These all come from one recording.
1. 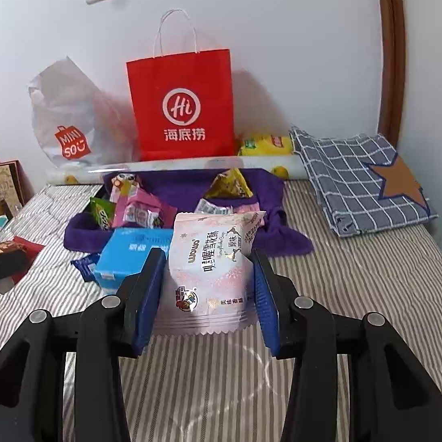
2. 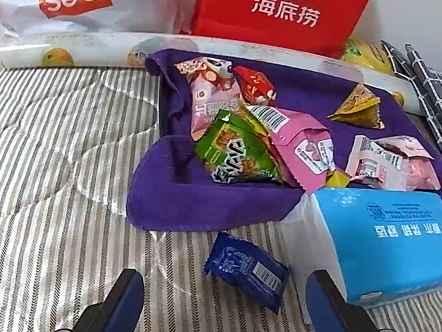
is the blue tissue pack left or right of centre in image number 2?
Right.
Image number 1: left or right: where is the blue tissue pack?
Left.
